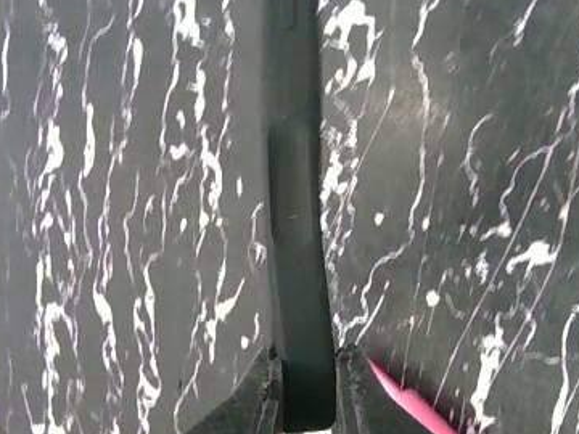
The camera depth at point (x=39, y=119) is 546 millimeters.
The range offset of point (x=126, y=21) beyond point (x=444, y=426) is 171 millimeters.
The camera depth at point (x=256, y=142) is 375 millimeters.
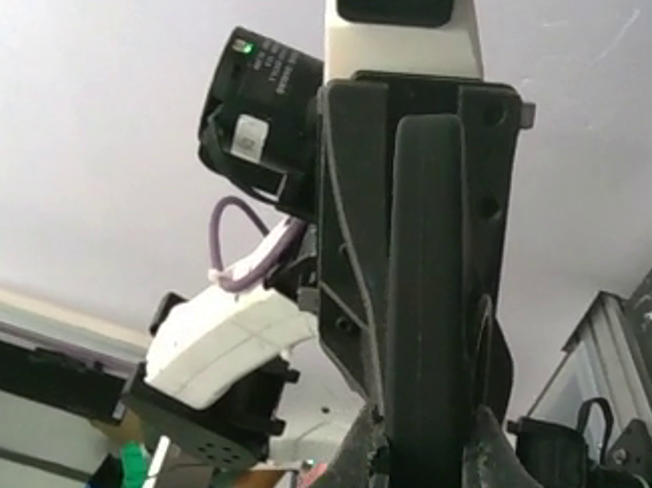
The camera depth at point (x=45, y=330) is 971 millimeters.
The range offset of point (x=67, y=436) beyond point (x=155, y=13) is 2600 millimeters.
The camera depth at point (x=464, y=53) is 291 millimeters.
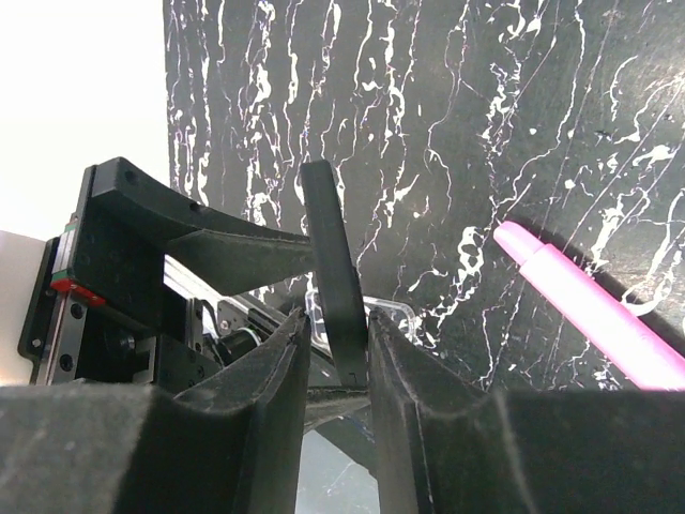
The camera depth at point (x=628, y=56) is 270 millimeters.
The range offset of point (x=338, y=118) beyond point (x=84, y=319) is 284 millimeters.
The camera depth at point (x=278, y=262) is 226 millimeters.
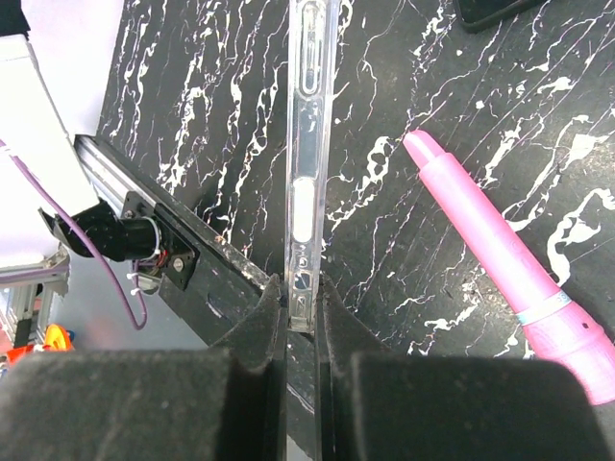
The camera depth at point (x=522, y=192) is 292 millimeters.
The range offset of point (x=88, y=327) beyond point (x=370, y=87) is 384 millimeters.
The camera depth at point (x=589, y=50) is 263 millimeters.
